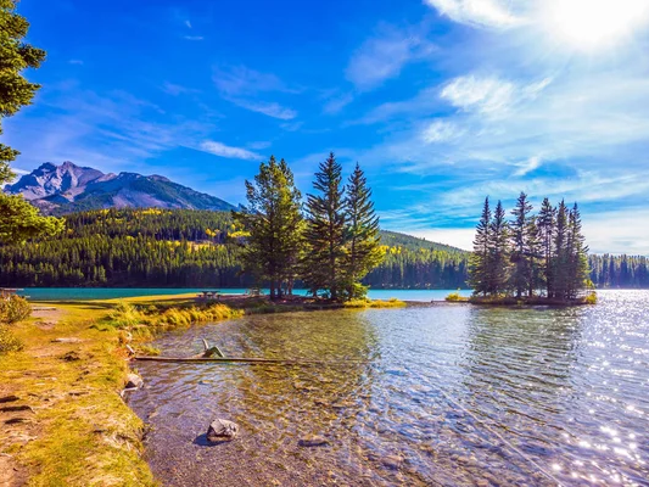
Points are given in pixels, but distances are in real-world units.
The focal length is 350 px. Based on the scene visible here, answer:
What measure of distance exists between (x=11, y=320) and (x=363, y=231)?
36.2 meters

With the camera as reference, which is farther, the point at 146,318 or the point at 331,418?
the point at 146,318

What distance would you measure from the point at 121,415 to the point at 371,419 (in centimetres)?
580

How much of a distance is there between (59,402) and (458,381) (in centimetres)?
1150

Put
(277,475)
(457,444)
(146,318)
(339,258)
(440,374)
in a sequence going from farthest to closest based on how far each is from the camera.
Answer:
(339,258) → (146,318) → (440,374) → (457,444) → (277,475)

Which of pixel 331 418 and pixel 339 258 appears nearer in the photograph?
pixel 331 418

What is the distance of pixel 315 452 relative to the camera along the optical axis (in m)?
7.07

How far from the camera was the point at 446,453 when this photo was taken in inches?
282

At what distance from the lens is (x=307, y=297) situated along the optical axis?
46.5 m

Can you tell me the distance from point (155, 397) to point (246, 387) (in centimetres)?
265

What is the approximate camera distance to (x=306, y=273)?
1784 inches

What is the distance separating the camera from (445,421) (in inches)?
344

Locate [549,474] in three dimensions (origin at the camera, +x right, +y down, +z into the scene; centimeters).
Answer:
(406, 416, 646)

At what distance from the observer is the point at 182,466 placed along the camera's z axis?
6.29m

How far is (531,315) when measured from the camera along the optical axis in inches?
1504

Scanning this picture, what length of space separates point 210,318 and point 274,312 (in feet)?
27.6

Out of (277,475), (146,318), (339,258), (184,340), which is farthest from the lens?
(339,258)

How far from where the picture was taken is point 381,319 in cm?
3098

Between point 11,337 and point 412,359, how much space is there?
15.5m

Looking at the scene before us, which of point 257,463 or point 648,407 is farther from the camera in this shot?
point 648,407

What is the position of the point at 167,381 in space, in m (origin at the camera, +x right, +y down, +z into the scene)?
(-5.20, 4.56, 11.57)

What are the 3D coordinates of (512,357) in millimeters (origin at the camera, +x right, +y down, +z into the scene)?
(8566, 5210, 16349)

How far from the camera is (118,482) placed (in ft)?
16.9
